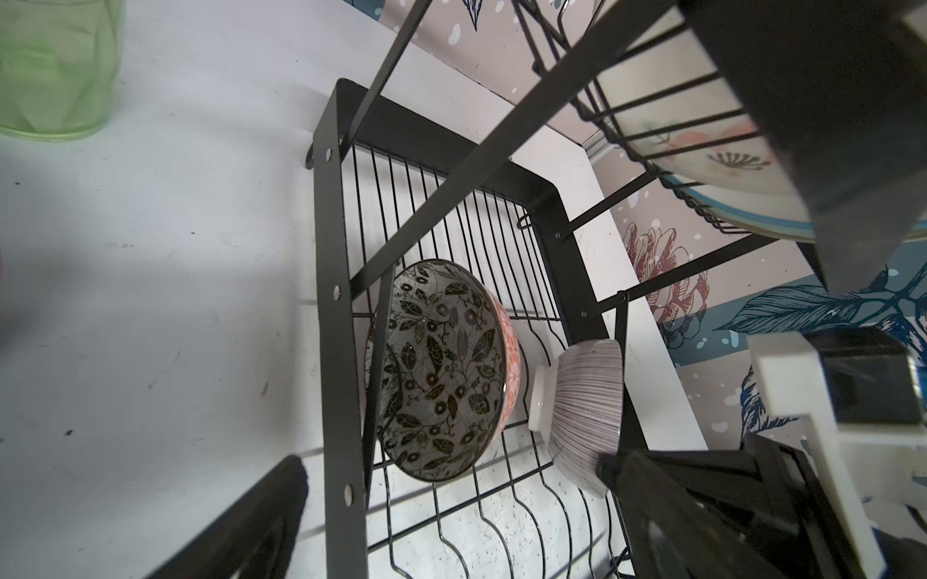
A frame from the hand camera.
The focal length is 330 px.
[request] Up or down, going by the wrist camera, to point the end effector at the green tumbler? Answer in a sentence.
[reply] The gripper should go up.
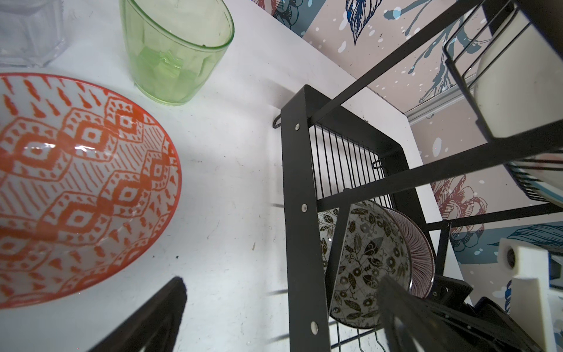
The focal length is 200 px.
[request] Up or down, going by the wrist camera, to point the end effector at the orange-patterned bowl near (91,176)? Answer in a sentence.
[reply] The gripper should go up.
